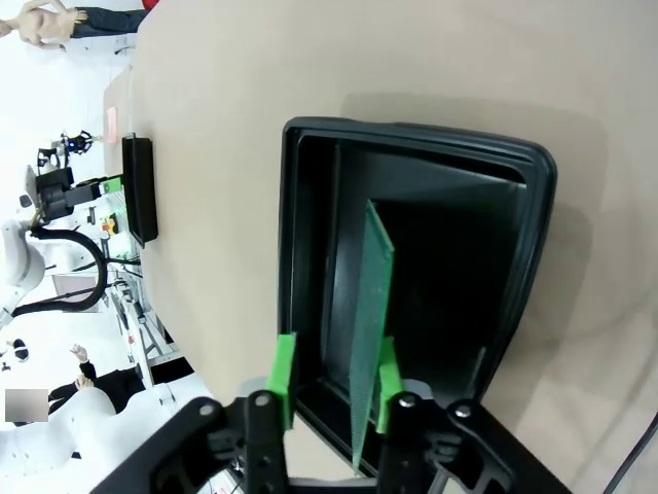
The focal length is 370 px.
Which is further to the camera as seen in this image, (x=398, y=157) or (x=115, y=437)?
(x=115, y=437)

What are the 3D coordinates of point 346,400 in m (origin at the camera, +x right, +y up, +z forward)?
(0.012, -0.098, 0.238)

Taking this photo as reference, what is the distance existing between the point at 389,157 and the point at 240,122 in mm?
166

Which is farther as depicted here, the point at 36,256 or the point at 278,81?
the point at 36,256

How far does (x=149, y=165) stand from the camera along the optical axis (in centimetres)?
52.1

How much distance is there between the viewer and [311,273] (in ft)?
0.727

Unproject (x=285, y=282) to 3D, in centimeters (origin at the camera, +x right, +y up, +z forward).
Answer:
(-2.6, -1.5, 21.5)

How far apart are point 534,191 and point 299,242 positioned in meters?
0.136

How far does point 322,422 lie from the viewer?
0.734 ft

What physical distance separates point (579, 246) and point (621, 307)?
0.095 feet

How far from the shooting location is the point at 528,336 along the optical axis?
0.138 metres

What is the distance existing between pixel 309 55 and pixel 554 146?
0.159 meters

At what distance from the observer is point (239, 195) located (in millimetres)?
311

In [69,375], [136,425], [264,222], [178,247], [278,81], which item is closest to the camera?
[278,81]

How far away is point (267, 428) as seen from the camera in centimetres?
9.0

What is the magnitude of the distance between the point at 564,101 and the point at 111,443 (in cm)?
81.1

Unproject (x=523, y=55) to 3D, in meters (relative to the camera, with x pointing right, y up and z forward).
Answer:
(0.076, 0.079, 0.114)

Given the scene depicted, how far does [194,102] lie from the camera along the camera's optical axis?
14.15 inches

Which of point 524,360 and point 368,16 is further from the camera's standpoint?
point 368,16

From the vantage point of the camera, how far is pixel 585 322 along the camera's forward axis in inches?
4.61

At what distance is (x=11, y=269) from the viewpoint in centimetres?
47.8

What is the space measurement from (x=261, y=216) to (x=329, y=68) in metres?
0.131

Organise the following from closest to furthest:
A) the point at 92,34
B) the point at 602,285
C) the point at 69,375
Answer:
1. the point at 602,285
2. the point at 92,34
3. the point at 69,375
